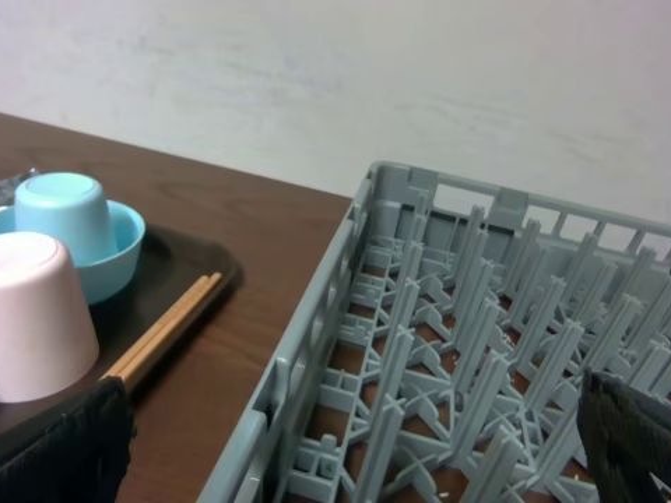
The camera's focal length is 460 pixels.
To set a sponge in the same half of the image as the part of the light blue bowl located at [105, 274], should the robot put it in the right or left half? left
Which side should I shove the light blue bowl located at [105, 274] from, left or right, so it slides out of the frame across the more distant side edge? left
